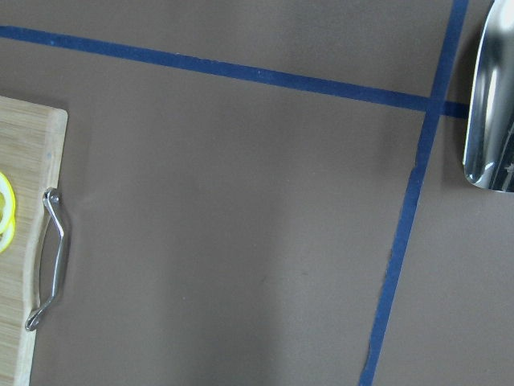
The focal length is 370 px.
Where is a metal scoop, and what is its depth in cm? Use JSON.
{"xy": [487, 161], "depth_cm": 25.2}
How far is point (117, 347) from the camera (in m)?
0.314
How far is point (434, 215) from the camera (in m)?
0.273
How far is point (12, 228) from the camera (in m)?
0.295
